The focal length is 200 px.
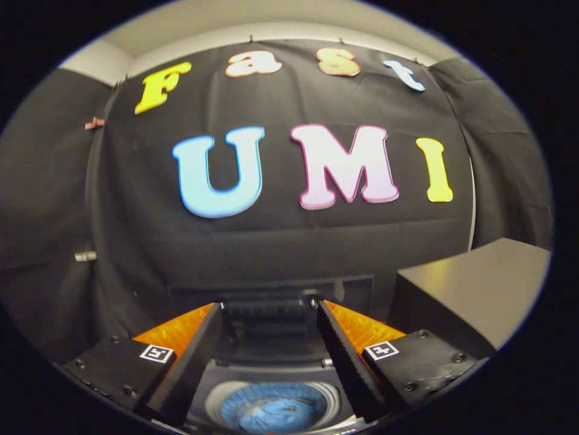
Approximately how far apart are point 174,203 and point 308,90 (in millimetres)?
681

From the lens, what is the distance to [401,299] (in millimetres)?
271

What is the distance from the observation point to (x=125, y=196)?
0.579 metres

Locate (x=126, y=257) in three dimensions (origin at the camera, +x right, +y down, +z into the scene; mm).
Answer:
(-674, 182, 598)

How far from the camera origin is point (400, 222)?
0.644 metres

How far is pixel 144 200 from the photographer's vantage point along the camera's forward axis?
1.928 feet

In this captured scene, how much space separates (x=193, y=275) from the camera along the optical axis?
0.623 meters

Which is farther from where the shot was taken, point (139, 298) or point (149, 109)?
point (139, 298)

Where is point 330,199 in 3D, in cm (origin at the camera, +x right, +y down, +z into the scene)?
(13.4, -6.6, 62.7)

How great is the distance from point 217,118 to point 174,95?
0.931ft

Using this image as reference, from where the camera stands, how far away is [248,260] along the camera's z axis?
2.063ft

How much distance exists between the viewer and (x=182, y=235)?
0.608 metres

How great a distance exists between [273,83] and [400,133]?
530 millimetres

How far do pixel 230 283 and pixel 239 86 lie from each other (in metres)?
0.841

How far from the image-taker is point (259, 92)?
583mm

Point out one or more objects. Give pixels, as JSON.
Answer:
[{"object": "small metal fitting", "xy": [85, 255]}, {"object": "dark box-like block", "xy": [473, 287]}]
